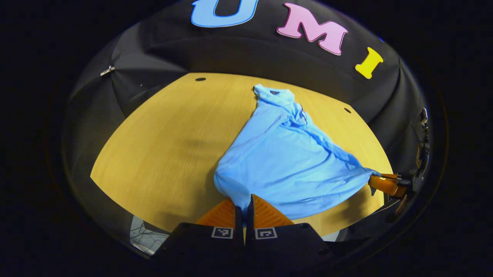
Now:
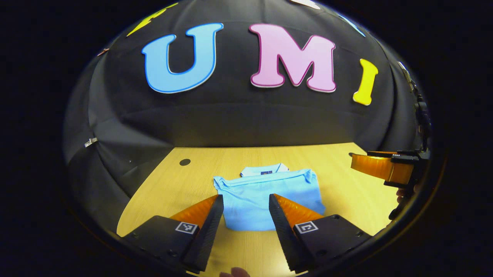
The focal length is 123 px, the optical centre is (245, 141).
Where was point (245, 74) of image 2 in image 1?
[273, 25]
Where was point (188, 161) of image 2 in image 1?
[205, 80]
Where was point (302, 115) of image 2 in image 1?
[309, 63]
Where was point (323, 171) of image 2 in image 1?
[319, 107]
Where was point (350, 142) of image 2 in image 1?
[347, 103]
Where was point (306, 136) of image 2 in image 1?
[309, 81]
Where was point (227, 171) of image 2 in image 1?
[240, 87]
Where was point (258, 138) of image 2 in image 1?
[270, 72]
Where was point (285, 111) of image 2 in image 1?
[296, 56]
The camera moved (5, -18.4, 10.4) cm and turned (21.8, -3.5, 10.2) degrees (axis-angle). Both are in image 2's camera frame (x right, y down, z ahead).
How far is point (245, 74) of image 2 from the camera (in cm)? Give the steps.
Same point in image 1: (273, 25)
Lens distortion: too large to triangulate
Depth ≈ 36.1 cm
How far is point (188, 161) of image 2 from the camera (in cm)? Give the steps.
Same point in image 1: (205, 80)
Lens distortion: too large to triangulate
Depth ≈ 49.9 cm
